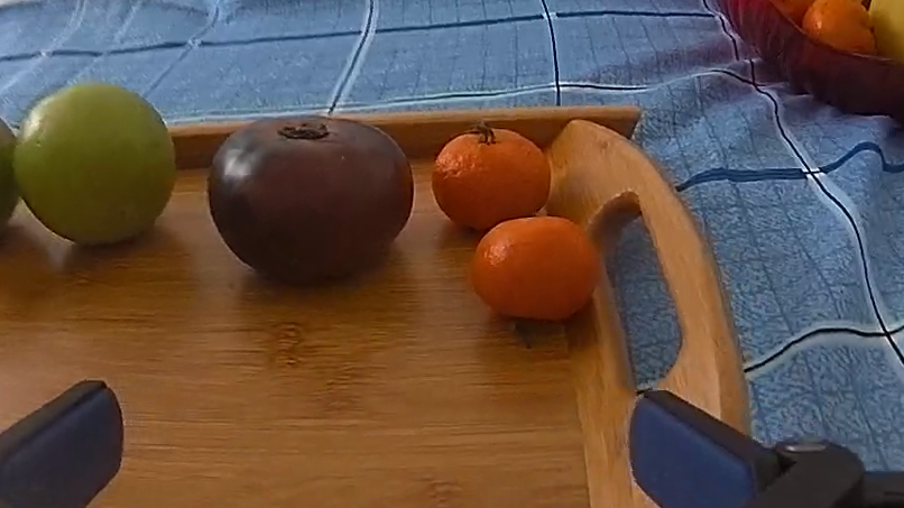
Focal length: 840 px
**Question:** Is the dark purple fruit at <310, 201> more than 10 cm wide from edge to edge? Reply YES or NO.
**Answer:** NO

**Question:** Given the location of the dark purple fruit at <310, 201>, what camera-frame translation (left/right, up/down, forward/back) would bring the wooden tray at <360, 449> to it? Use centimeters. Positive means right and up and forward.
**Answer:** [-1.6, +6.3, +4.5]

